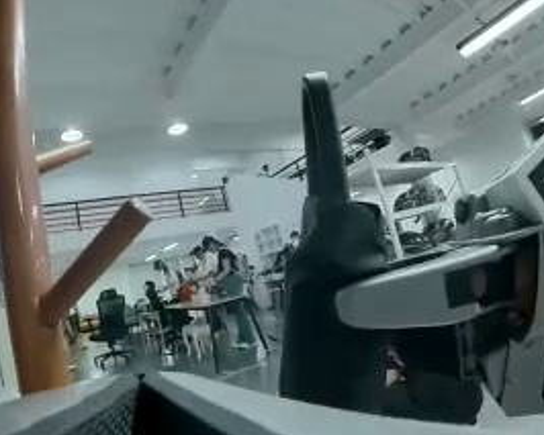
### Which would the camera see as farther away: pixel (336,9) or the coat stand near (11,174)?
pixel (336,9)

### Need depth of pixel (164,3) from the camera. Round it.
about 158 centimeters

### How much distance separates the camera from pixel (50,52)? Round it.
about 148 centimeters

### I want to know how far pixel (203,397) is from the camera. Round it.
about 8 centimeters

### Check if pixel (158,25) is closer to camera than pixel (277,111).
yes

